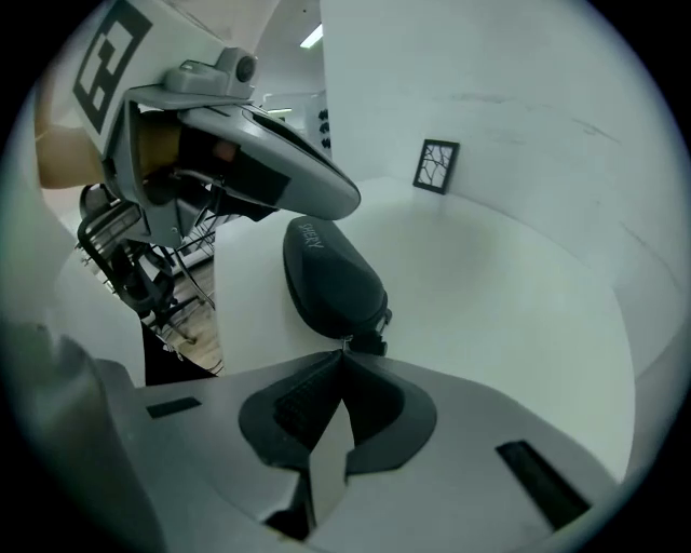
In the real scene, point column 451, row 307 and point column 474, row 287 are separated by 5.0 centimetres, point to point.
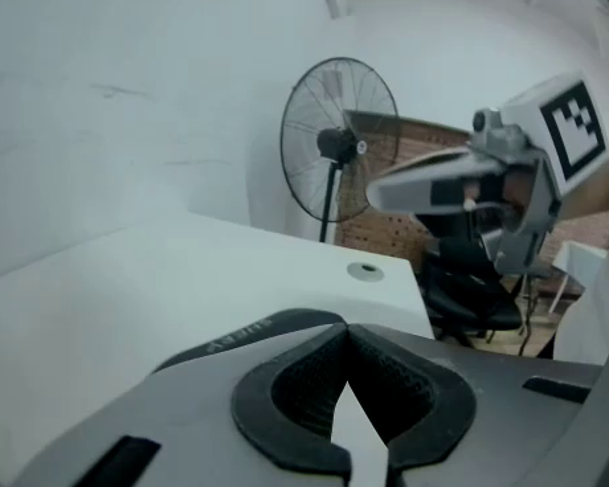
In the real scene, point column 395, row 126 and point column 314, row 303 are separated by 111.8 centimetres, point to point.
